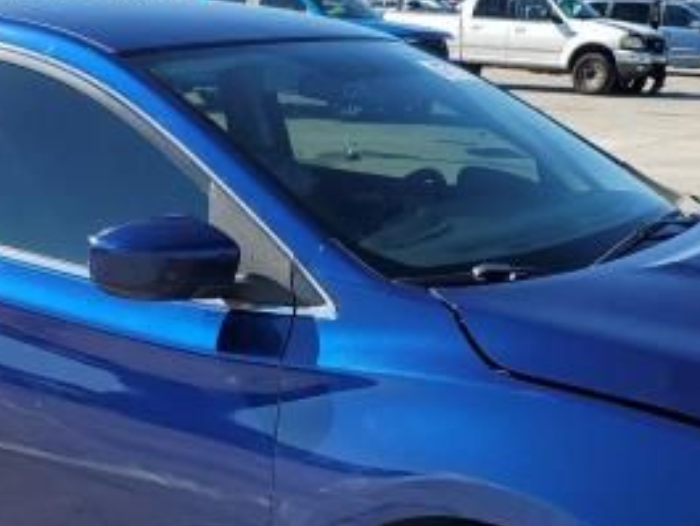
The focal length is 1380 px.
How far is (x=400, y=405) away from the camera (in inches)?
106

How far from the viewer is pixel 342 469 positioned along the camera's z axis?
8.95 ft

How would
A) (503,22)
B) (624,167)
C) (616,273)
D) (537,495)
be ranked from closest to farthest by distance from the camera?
(537,495)
(616,273)
(624,167)
(503,22)

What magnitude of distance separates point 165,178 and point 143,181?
0.06 metres

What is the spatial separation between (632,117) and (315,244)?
18651 mm

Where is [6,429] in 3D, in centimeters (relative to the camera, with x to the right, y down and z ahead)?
(-81, 39, 321)

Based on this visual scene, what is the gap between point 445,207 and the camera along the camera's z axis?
338cm

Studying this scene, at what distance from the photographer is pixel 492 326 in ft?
8.95

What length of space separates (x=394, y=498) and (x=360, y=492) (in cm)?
8

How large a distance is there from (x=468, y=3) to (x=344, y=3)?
583 centimetres

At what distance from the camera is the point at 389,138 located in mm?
3671

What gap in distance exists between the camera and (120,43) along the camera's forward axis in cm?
339

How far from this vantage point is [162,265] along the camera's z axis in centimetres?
273

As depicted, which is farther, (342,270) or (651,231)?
(651,231)

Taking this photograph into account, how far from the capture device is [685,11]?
32.1 metres

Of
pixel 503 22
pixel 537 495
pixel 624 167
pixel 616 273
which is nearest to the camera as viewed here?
pixel 537 495

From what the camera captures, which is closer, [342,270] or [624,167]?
[342,270]

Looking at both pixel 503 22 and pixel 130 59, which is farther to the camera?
pixel 503 22

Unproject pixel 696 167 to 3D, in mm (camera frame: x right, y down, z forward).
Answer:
(3575, -965, 14620)

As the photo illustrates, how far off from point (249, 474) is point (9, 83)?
4.03ft

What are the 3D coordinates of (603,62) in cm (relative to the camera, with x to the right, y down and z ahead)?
(449, -353, 2522)

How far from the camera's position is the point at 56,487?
3.17 m

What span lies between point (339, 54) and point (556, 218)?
81 cm
